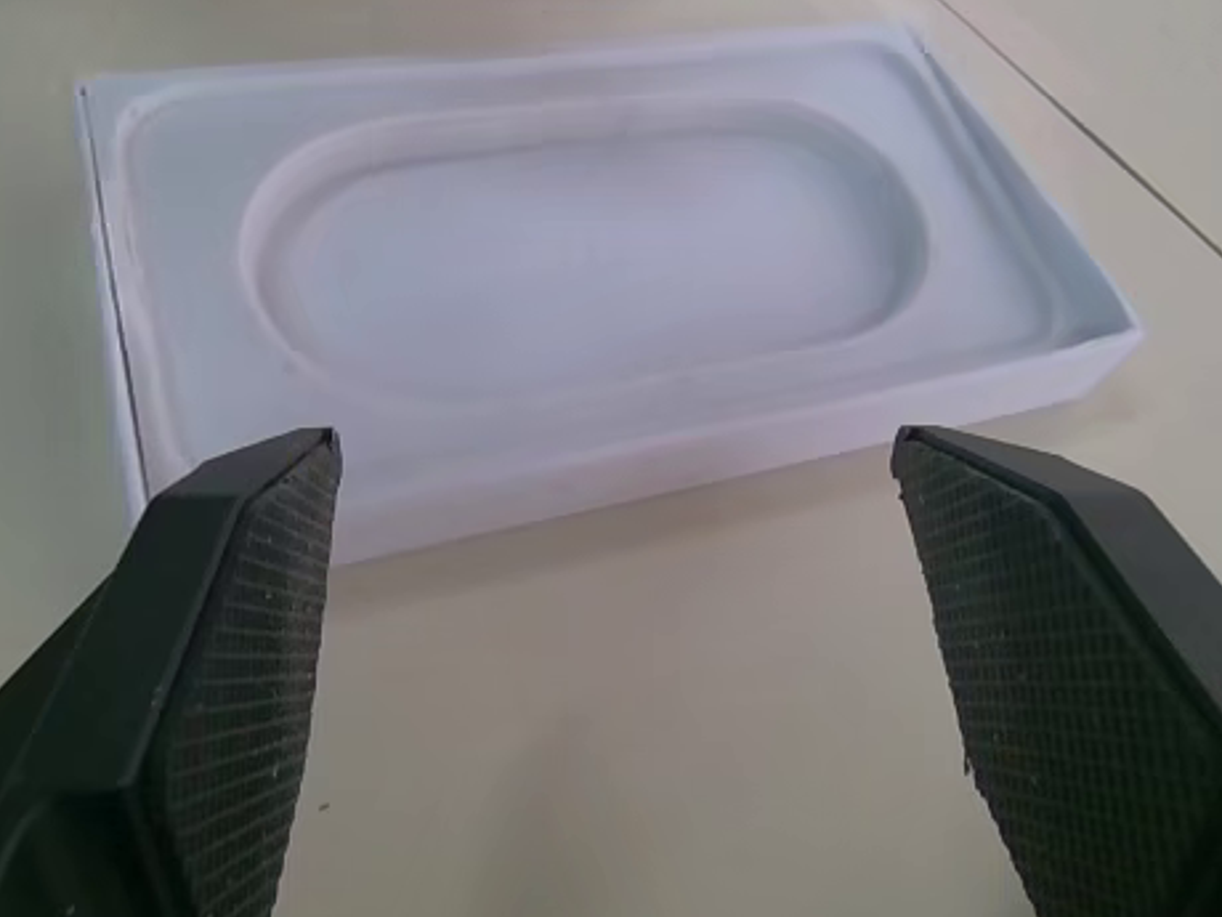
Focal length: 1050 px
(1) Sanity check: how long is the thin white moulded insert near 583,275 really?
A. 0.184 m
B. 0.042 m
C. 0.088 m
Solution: A.
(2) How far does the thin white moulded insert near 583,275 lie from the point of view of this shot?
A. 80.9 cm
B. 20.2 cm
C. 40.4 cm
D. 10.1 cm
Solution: B.
